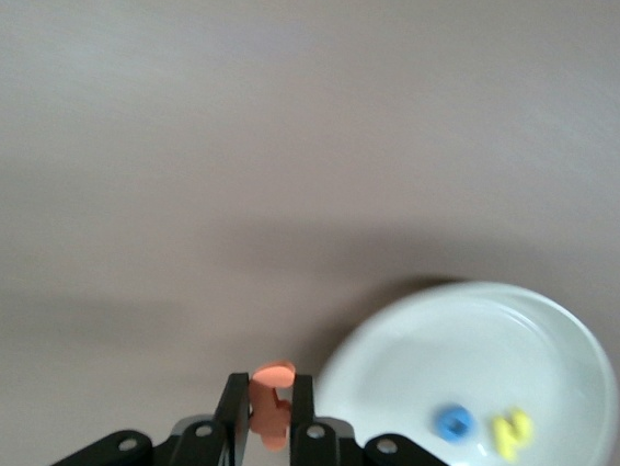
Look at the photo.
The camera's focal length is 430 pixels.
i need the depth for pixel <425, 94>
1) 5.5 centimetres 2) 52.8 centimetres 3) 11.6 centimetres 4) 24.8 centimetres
4) 24.8 centimetres
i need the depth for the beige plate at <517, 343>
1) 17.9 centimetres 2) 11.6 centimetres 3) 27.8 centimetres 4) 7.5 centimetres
3) 27.8 centimetres
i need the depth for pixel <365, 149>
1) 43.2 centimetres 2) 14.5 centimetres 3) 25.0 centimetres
3) 25.0 centimetres
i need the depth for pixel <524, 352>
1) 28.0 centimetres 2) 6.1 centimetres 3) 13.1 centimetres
1) 28.0 centimetres
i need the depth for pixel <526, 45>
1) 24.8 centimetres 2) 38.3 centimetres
1) 24.8 centimetres
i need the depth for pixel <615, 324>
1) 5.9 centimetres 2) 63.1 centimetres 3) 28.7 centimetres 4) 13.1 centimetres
3) 28.7 centimetres
